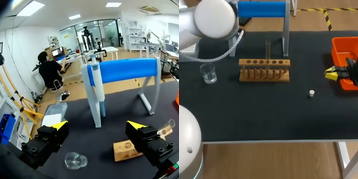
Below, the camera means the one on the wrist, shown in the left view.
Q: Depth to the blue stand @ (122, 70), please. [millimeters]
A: 235 mm
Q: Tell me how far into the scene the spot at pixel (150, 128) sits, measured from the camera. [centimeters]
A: 5.5 cm
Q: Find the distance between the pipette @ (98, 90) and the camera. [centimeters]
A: 23.7 cm
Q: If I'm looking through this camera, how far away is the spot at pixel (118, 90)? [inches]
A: 62.9 in
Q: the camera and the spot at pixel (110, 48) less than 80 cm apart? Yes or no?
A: no
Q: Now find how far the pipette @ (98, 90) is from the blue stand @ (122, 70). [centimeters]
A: 10.3 cm
